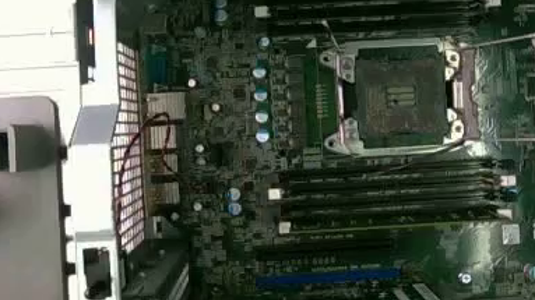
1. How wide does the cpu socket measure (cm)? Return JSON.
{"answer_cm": 8.3}
